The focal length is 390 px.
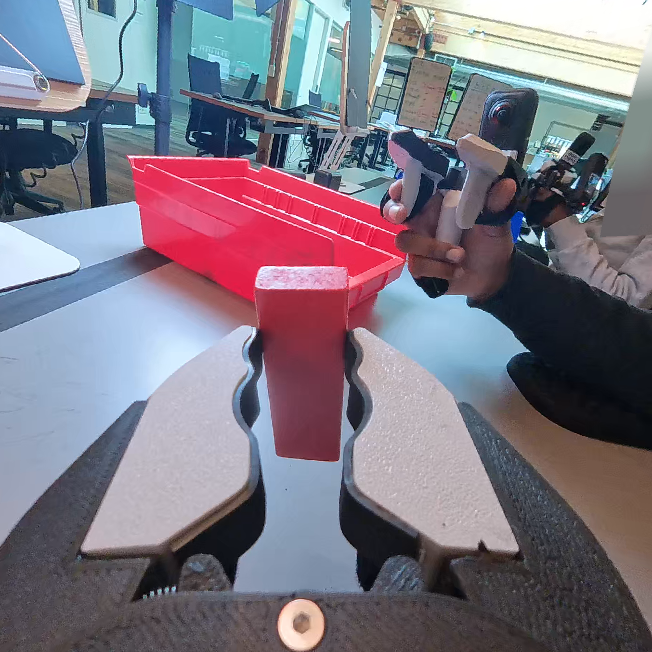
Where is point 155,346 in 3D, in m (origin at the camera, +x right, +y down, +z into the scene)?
(-0.147, 0.020, 0.324)

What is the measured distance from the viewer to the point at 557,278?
409 mm

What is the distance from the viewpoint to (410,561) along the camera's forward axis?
0.191 ft

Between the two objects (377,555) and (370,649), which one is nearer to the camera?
(370,649)

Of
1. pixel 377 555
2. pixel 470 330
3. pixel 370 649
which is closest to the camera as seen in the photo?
pixel 370 649

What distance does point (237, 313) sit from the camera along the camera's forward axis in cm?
40.9

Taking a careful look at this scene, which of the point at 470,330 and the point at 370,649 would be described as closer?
the point at 370,649

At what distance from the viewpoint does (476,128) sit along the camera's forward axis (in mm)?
2367

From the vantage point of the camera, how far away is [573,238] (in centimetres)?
98.3

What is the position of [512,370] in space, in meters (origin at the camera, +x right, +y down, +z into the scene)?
(0.205, 0.053, 0.441)

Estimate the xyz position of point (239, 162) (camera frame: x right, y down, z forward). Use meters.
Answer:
(-0.133, -0.240, 0.601)

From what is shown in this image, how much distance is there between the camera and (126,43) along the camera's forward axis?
5124mm

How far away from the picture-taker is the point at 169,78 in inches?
26.15

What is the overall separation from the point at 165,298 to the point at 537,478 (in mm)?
389

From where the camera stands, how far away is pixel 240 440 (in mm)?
80

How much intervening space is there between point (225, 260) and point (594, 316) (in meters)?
0.382

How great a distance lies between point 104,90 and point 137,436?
6.992 feet

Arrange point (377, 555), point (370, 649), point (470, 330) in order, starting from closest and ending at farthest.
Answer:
point (370, 649) → point (377, 555) → point (470, 330)

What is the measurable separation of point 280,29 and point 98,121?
403.8 cm

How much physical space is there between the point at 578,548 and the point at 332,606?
43 mm

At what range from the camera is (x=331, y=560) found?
0.655ft

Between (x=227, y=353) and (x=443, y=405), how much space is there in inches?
2.35
